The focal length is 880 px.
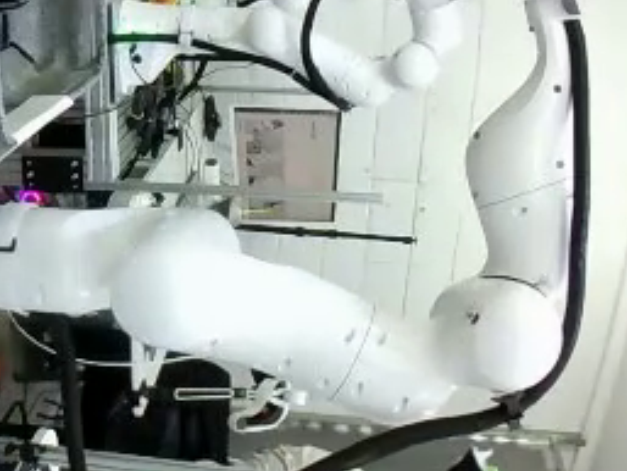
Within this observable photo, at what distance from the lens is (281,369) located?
2.755ft

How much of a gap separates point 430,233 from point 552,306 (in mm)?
2893

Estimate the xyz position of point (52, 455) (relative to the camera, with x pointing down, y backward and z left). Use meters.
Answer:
(0.302, -1.146, 0.351)

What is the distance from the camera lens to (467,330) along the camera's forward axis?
84.2cm

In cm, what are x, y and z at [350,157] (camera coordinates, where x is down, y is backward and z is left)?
(-31.6, -360.1, -15.4)

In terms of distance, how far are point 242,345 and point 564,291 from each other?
0.32 meters

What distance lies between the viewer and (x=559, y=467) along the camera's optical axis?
426.8 cm

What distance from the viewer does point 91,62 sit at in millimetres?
886

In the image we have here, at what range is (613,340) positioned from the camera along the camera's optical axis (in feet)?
12.69

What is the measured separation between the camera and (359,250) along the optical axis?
12.325ft

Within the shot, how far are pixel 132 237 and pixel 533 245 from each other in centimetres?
39.5

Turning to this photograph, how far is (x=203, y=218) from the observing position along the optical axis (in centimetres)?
88.3

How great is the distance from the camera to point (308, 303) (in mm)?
836

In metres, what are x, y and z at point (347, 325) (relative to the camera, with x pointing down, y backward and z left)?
(0.085, -0.842, -0.034)

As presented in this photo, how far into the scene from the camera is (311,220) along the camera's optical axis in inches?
120.91
